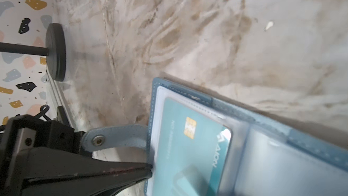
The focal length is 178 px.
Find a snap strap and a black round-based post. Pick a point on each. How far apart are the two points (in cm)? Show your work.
Snap strap: pixel (112, 139), depth ≈ 14.4 cm
Black round-based post: pixel (56, 51), depth ≈ 34.4 cm
Offset in the image plane ≈ 23.3 cm
Depth offset = 34.4 − 14.4 = 20.0 cm
Total distance = √(offset in the image plane² + depth offset²) = √(23.3² + 20.0²) = 30.7 cm
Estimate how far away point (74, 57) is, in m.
0.312
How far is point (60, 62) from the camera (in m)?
0.352
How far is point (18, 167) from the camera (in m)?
0.118
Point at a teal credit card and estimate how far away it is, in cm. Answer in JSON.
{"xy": [188, 160], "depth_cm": 10.9}
